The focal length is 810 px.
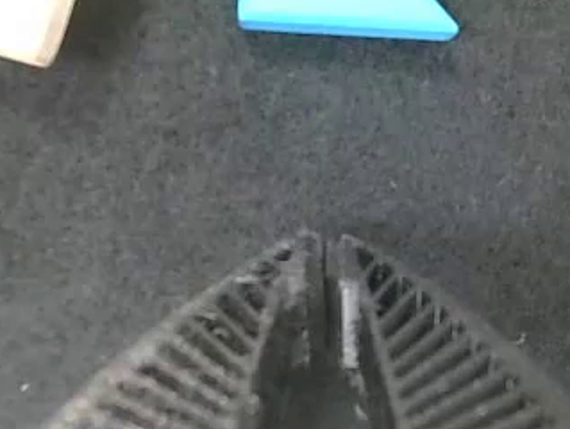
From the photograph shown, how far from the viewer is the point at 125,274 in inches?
5.41

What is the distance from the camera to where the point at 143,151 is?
0.459ft

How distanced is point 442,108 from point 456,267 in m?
0.03

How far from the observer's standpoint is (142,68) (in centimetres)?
14.5

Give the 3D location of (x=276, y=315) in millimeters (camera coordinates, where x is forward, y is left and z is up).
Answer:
(113, 1, -14)

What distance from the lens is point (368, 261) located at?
12.4 cm

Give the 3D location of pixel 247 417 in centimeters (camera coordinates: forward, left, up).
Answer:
(9.6, 0.4, -2.3)

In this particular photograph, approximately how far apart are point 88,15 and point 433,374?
89 mm

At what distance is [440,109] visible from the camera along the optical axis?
0.479ft

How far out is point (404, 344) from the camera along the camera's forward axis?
10.7cm

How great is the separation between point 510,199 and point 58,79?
0.08 m

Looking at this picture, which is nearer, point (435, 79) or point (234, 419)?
point (234, 419)

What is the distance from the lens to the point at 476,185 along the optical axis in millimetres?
145

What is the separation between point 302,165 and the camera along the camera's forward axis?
0.469 ft

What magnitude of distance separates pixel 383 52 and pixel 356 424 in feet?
0.22

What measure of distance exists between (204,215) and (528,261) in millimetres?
58

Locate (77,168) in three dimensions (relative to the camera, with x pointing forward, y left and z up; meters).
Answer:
(0.138, 0.034, 0.008)

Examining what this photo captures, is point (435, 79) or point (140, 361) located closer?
point (140, 361)

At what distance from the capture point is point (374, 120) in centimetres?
14.6
